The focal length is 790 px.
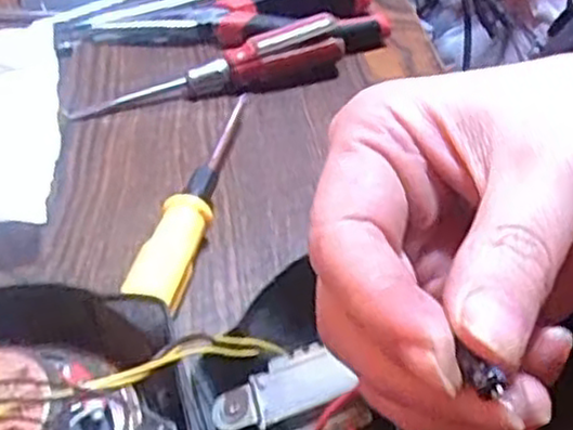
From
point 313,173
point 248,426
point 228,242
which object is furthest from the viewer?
point 313,173

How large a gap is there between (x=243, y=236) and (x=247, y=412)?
112mm

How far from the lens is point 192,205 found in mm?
315

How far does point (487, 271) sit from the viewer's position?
0.136 metres

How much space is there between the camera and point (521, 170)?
15.5 cm

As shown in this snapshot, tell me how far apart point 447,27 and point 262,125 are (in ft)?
1.759

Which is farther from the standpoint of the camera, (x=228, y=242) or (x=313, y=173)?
(x=313, y=173)

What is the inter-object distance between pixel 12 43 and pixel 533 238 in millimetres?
334

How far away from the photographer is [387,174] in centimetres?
15.9

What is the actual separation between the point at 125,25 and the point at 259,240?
0.168 meters

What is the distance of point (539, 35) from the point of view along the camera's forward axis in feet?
2.561

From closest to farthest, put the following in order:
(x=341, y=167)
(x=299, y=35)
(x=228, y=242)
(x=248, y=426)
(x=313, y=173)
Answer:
(x=341, y=167) → (x=248, y=426) → (x=228, y=242) → (x=313, y=173) → (x=299, y=35)

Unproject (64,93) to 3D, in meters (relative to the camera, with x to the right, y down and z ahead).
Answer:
(-0.107, -0.059, 0.387)

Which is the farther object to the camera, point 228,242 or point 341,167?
point 228,242

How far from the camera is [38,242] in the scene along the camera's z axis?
32.1 cm

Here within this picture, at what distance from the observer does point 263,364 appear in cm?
24.2

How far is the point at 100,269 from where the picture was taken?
316 mm

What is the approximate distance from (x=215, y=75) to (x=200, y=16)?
5.3cm

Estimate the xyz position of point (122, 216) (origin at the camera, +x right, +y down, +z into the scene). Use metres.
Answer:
(-0.068, 0.000, 0.335)

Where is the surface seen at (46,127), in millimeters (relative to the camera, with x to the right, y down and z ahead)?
(-111, -41, 371)

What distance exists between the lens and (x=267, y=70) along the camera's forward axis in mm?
397

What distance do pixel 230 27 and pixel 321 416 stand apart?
0.256 metres

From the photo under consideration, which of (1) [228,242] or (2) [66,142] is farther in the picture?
(2) [66,142]
